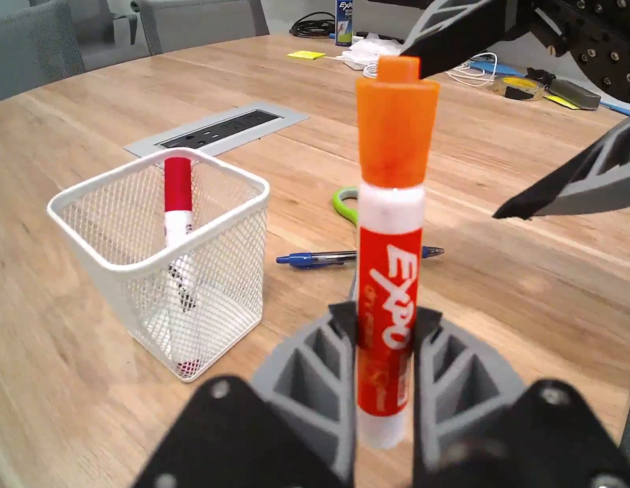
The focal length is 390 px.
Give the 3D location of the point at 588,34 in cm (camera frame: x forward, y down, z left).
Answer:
(14.7, -9.9, -12.7)

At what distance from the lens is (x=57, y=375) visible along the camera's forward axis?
0.256 metres

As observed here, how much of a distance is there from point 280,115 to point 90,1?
2249 mm

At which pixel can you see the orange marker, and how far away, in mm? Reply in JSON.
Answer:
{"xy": [389, 250], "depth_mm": 98}

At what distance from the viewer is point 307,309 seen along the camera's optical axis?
296 millimetres

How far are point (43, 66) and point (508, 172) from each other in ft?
3.601

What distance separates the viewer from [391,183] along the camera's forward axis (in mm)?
91

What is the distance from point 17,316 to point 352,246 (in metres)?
0.278

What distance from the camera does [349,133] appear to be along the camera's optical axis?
1.845ft

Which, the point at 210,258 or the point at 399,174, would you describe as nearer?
the point at 399,174

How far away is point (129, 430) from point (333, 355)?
0.190m

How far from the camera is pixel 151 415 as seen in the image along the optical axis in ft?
0.770

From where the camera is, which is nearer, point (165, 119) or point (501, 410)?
point (501, 410)

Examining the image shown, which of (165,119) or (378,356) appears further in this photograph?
(165,119)

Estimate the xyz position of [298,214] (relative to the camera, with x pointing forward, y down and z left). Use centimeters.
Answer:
(39.6, -3.0, 1.8)

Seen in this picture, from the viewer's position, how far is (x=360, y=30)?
127.8 centimetres

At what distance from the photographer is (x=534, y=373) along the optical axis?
0.239 m

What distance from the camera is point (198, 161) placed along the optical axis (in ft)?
0.853
